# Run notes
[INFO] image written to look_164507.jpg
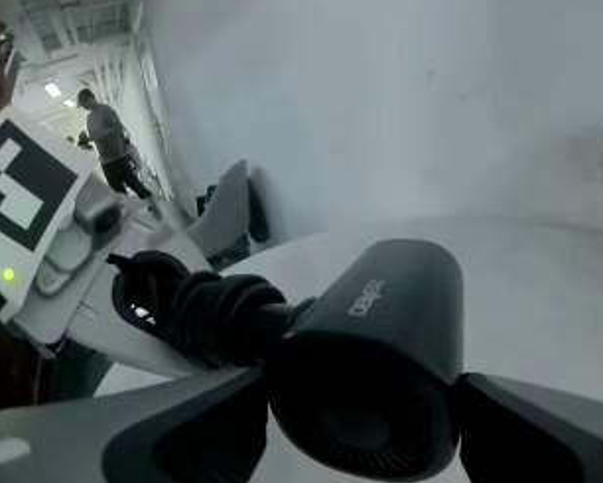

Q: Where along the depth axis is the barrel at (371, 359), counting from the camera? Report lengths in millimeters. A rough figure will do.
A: 82 mm
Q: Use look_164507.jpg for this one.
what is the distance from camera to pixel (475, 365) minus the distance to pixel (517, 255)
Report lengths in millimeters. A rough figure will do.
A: -99 mm
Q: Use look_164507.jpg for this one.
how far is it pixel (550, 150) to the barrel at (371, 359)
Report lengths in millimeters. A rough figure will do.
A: 431 mm
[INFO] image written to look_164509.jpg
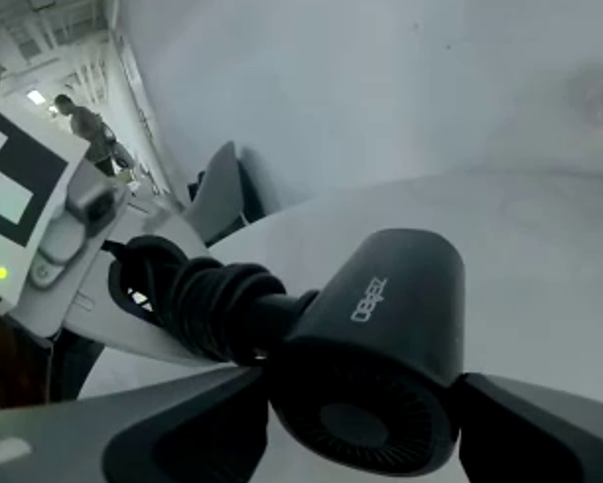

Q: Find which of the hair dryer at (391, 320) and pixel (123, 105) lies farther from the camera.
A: pixel (123, 105)
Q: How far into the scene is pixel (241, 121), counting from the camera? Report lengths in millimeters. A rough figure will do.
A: 1082 mm
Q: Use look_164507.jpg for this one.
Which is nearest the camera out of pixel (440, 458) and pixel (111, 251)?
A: pixel (440, 458)
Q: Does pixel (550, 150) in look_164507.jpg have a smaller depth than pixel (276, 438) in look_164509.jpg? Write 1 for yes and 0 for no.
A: 0
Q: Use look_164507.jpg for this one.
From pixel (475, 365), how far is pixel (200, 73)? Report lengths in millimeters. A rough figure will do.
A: 1635 mm
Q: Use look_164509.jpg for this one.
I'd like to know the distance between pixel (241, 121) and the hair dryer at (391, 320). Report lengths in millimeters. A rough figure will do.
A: 1134 mm
